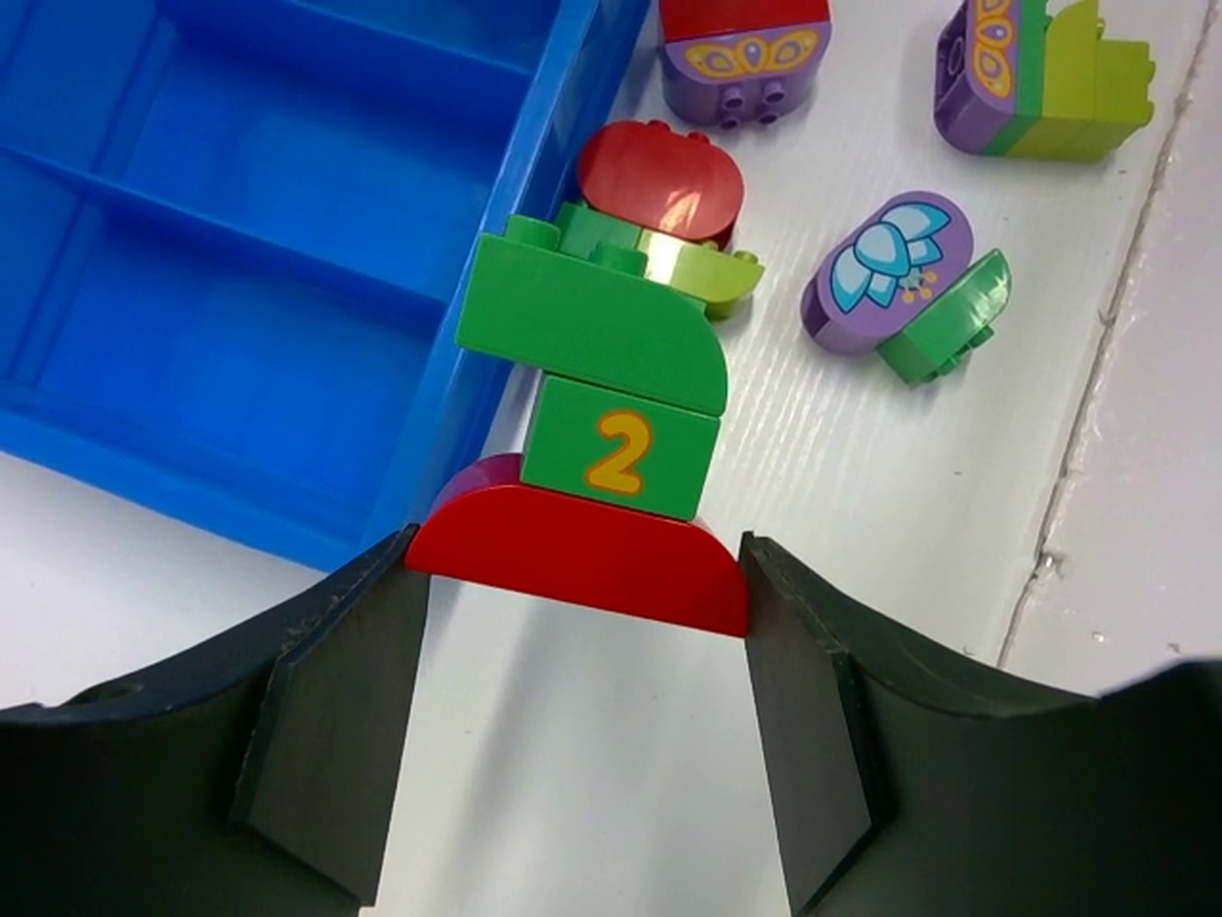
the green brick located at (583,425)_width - 0.7 inches
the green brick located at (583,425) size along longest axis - 1.2 inches
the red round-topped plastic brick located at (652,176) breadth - 1.5 inches
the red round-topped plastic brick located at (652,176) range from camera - 10.9 inches
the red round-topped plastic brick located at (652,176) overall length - 2.4 inches
